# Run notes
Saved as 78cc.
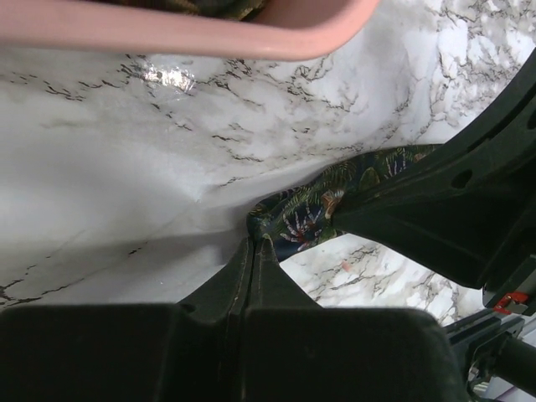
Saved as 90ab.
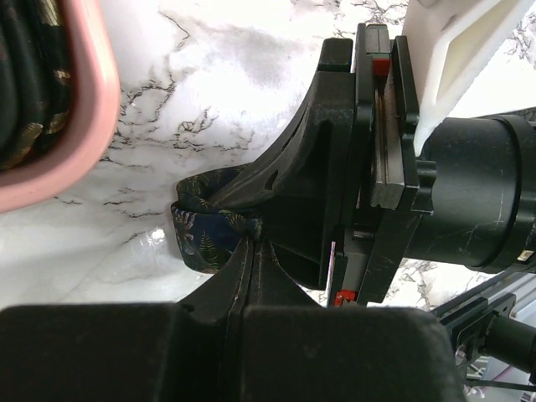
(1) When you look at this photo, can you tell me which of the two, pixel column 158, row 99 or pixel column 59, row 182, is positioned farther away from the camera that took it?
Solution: Pixel column 158, row 99.
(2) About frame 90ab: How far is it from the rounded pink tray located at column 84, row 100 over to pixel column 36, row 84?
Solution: 1.2 cm.
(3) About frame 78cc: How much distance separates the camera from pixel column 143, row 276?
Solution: 14.2 cm.
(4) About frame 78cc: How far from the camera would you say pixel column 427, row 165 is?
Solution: 15.2 cm.
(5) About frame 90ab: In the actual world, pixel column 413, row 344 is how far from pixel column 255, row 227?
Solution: 11.4 cm.
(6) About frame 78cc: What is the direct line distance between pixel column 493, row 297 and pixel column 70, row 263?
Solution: 17.8 cm.
